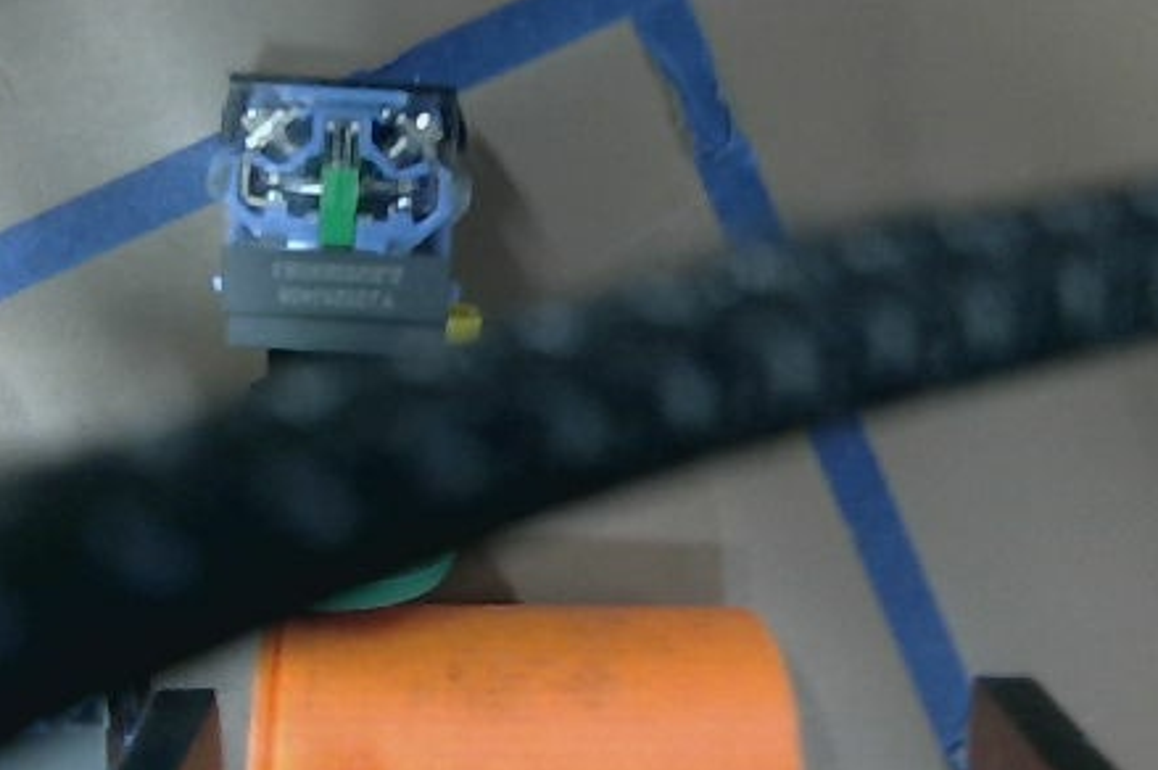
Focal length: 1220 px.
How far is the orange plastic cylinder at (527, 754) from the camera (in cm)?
18.4
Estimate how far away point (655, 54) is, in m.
0.204
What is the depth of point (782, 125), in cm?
20.7
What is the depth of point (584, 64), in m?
0.204
